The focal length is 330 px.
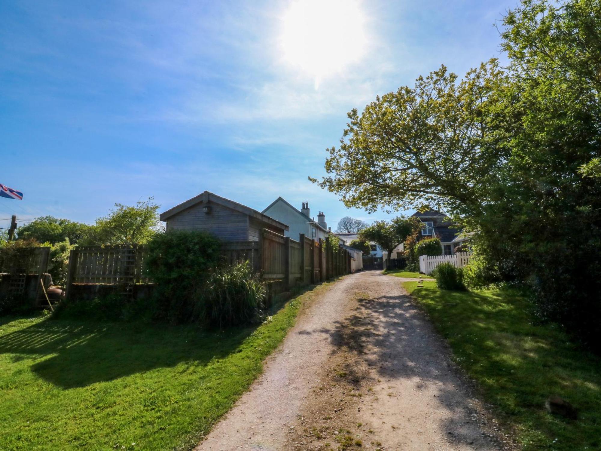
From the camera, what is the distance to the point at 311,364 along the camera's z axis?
5.64 meters

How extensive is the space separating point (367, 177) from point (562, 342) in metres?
10.7

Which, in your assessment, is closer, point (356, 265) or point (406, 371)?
point (406, 371)

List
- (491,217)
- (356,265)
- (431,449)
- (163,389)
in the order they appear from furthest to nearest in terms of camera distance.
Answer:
(356,265) → (491,217) → (163,389) → (431,449)

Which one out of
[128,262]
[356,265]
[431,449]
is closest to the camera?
[431,449]

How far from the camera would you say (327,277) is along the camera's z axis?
18.9m

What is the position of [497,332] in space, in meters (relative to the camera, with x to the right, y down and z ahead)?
(3.95, 2.15, 6.71)

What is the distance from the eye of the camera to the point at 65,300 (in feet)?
34.1

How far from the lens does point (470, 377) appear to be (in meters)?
4.87

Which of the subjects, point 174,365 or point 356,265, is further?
point 356,265

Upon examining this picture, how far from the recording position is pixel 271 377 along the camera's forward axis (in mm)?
5207

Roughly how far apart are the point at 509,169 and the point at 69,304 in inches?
503

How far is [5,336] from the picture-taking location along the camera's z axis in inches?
332

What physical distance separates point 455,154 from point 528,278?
7143mm

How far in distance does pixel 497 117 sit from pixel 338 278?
12036mm

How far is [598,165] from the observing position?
497 centimetres

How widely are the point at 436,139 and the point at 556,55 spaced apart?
237 inches

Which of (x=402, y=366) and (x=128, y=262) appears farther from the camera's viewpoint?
(x=128, y=262)

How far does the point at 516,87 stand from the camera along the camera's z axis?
924 cm

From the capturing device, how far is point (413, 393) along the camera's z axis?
4504 millimetres

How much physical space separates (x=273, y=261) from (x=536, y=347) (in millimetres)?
7024

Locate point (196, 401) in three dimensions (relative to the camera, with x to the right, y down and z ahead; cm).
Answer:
(-135, 229, 435)

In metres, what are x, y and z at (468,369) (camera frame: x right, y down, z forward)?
(2.59, 2.21, 5.14)
